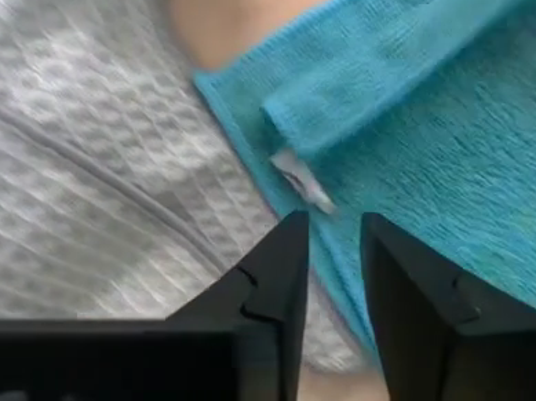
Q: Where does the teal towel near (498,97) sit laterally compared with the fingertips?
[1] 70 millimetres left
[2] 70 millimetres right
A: [2] 70 millimetres right
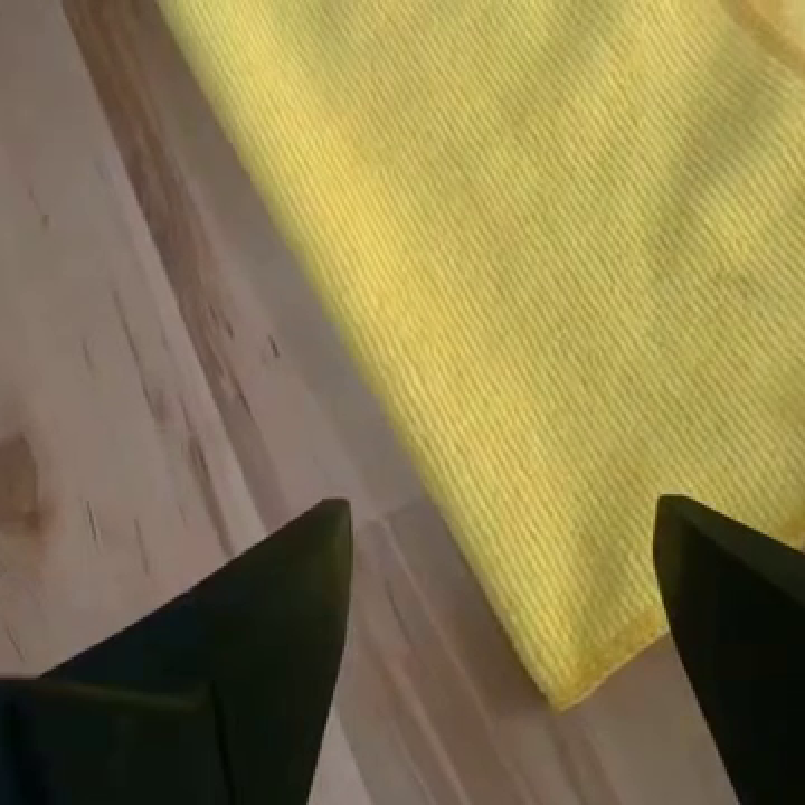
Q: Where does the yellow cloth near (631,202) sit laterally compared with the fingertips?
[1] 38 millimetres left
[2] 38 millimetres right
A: [2] 38 millimetres right
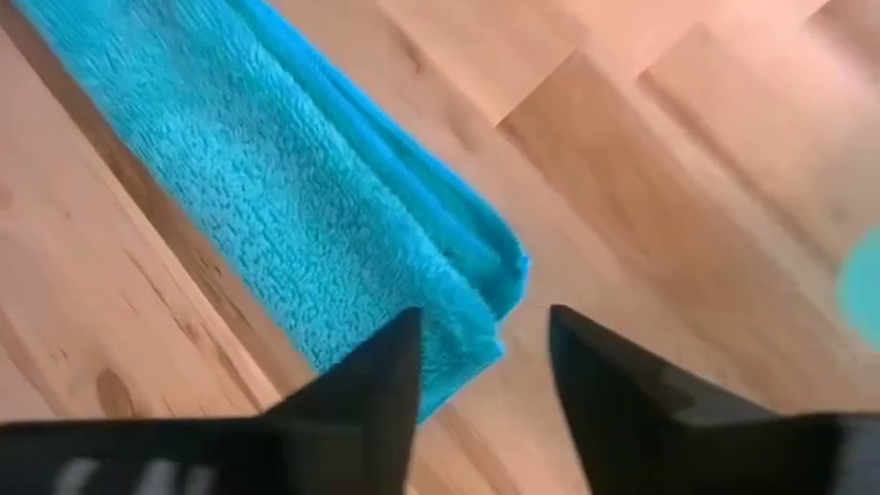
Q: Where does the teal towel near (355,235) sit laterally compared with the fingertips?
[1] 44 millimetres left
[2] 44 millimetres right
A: [1] 44 millimetres left
